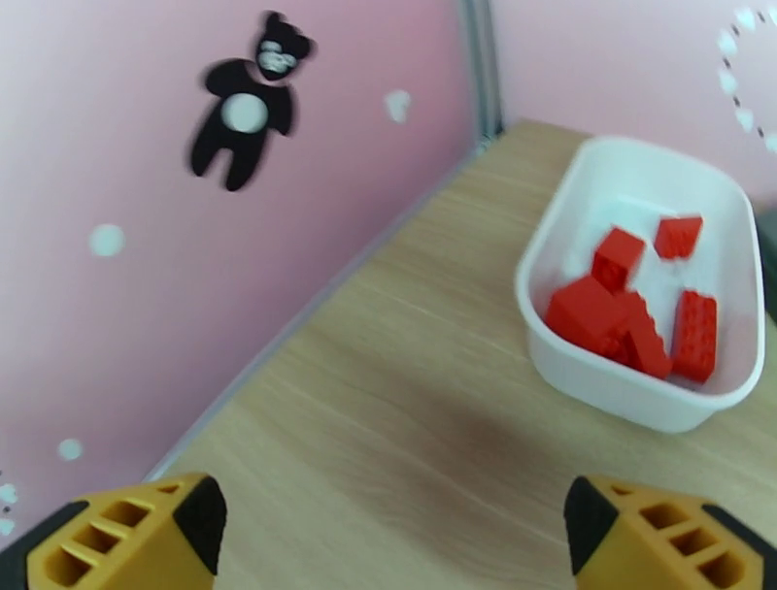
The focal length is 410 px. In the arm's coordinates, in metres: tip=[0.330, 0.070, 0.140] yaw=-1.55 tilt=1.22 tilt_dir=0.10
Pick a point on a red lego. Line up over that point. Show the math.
Red lego: pixel (694, 344)
Spot straight below the gripper: (441, 555)
Error right in the picture ~ 0.181 m
Error up in the picture ~ 0.095 m
Picture right, in the arm's axes = (cos(yaw), sin(yaw)) = (cos(-1.55), sin(-1.55)) = (0.021, -1.000)
Picture up, in the arm's axes = (-sin(yaw), cos(yaw)) = (1.000, 0.021)
Move = error right * picture right + error up * picture up = 0.181 * (0.021, -1.000) + 0.095 * (1.000, 0.021) = (0.099, -0.179) m
Target = tip + move = (0.330, 0.070) + (0.099, -0.179) = (0.429, -0.109) m
Distance to move = sqrt(0.099**2 + (-0.179)**2) = 0.205 m
Already lined up (within 0.02 m)? 0.205 >= 0.02, so no
